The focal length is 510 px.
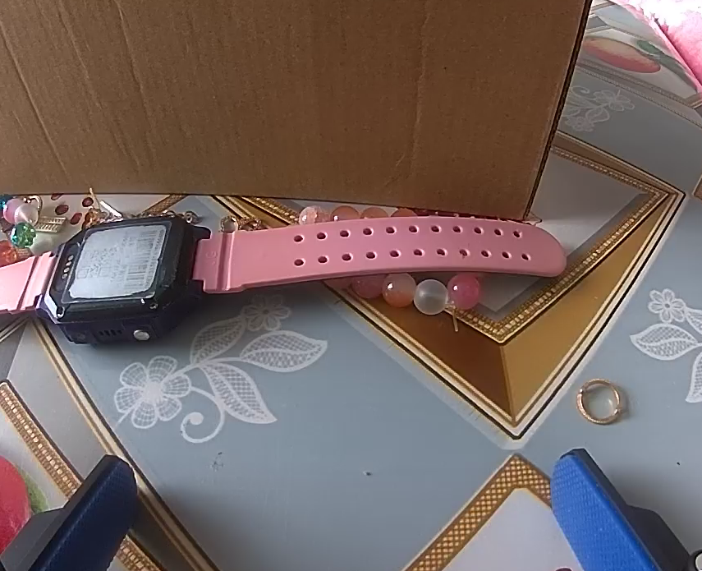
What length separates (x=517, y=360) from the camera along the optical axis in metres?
0.156

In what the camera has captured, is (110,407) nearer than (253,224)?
Yes

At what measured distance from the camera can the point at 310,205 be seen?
20.1cm

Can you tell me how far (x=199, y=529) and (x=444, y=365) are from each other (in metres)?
0.088

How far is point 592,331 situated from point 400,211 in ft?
0.281

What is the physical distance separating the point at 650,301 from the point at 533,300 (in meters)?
0.050

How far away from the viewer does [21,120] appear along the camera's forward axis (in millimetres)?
174

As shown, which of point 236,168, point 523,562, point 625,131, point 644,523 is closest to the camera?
point 644,523

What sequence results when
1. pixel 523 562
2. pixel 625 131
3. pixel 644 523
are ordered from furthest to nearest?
pixel 625 131
pixel 523 562
pixel 644 523

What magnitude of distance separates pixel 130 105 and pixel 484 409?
0.538ft

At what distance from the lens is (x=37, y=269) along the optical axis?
162 mm

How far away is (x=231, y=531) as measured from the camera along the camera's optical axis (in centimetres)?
12.2

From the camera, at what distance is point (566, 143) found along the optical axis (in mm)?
232

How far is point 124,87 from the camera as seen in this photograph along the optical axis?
163mm

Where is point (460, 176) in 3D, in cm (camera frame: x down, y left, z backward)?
(-4.1, -4.0, -18.2)

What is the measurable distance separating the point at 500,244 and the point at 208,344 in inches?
4.11

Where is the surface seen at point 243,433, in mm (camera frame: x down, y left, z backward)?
(43, 31, -141)

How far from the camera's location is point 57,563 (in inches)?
3.15

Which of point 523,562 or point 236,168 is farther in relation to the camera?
point 236,168

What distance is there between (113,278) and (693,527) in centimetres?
20.1

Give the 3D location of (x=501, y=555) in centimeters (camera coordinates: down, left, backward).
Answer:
(7.1, -4.0, -11.6)

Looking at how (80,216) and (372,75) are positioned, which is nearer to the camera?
(372,75)

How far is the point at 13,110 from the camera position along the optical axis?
169mm
